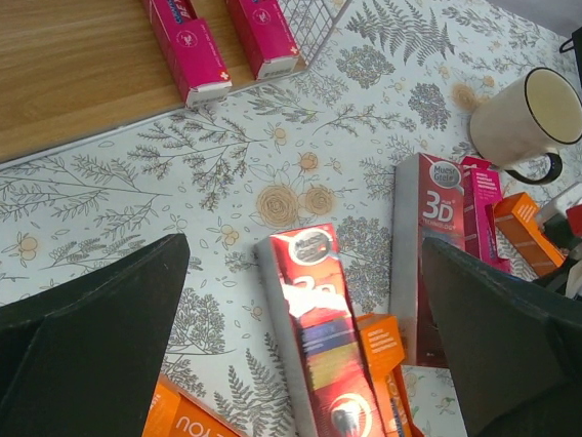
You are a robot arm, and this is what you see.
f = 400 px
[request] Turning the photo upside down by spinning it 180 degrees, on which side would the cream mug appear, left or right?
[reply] Left
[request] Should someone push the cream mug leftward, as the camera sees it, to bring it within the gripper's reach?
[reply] Yes
